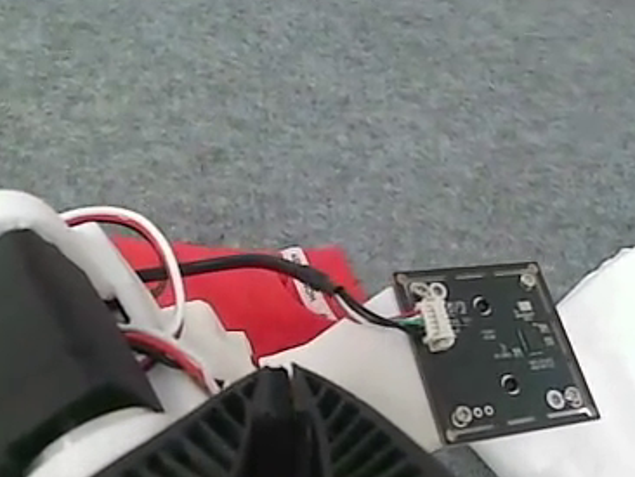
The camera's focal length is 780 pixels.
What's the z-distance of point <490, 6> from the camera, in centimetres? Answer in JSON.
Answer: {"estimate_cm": 51.7}
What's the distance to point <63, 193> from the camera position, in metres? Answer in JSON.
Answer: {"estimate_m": 0.379}
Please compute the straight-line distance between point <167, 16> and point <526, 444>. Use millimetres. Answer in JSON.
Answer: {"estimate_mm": 302}
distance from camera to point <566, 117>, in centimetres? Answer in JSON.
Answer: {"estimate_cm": 48.1}
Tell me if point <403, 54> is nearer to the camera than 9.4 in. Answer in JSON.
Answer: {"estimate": false}
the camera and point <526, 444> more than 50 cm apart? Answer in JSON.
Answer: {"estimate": false}
